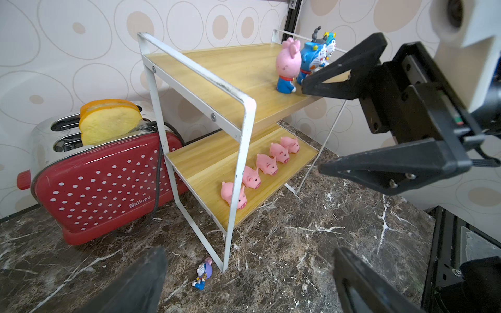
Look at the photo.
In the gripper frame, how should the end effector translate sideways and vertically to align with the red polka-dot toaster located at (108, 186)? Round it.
left by 10 in, down by 4 in
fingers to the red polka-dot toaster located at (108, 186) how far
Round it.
~14 in
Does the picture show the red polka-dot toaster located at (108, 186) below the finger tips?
no
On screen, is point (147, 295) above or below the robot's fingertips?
below
